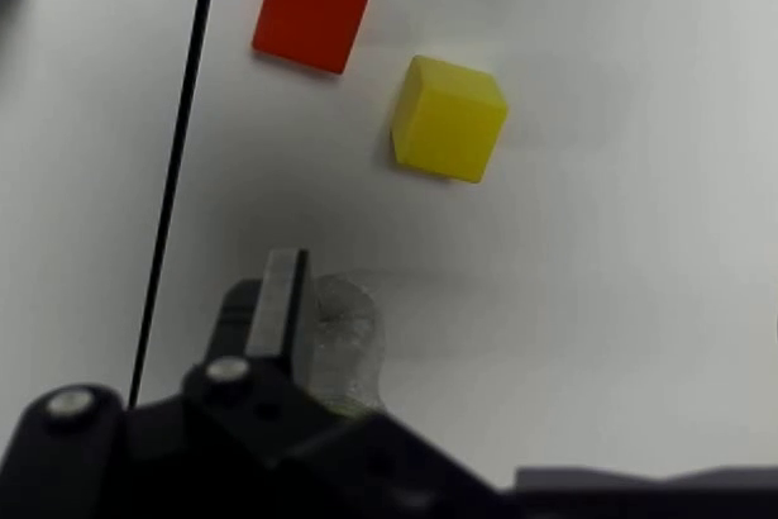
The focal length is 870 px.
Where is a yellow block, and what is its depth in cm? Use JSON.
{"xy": [449, 106], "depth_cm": 46.3}
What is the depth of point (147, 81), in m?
0.503
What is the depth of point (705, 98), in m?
0.523
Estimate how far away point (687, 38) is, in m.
0.505
